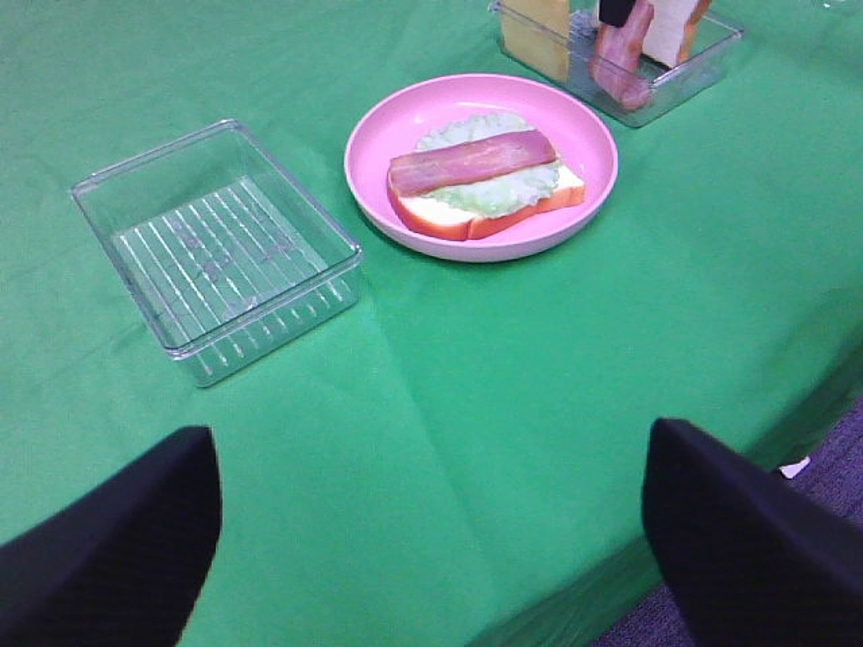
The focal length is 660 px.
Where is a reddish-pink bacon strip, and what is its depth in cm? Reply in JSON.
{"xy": [424, 171], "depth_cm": 50.8}
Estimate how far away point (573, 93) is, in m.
0.615
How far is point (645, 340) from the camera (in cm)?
43.6
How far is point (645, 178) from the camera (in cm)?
53.9
